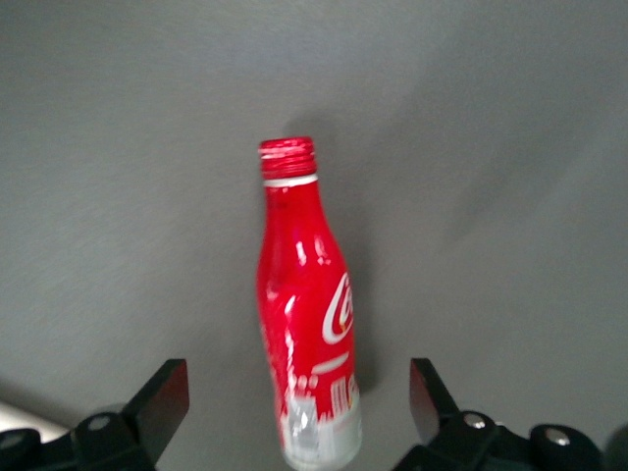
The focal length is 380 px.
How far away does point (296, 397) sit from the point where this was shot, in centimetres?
Estimated at 18.3 centimetres.
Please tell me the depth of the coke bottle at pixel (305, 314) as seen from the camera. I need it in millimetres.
171 millimetres.
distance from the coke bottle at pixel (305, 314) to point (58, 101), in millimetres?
It comes to 165 millimetres.
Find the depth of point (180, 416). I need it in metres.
Around 0.133 metres.
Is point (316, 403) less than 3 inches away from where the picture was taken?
no
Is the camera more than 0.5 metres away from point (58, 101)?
no
